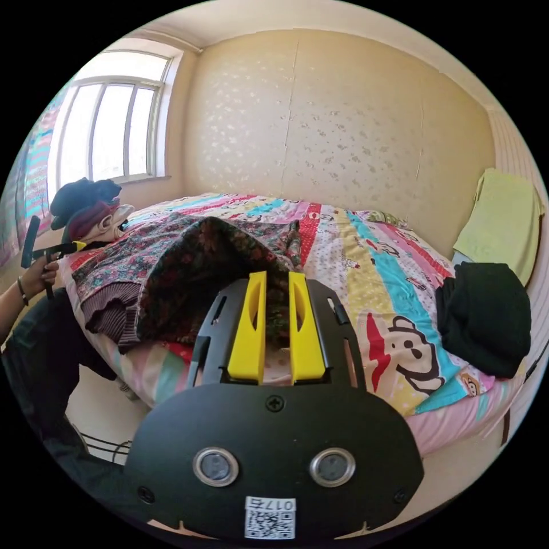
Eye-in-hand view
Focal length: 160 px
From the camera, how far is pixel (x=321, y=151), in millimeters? Its depth is about 1218 mm.
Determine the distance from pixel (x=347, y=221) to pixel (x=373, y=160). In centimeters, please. Straight line: 84 cm.
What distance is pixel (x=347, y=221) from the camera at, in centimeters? Estimated at 105 cm.
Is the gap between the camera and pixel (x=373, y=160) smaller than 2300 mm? yes
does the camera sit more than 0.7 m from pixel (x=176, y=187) yes
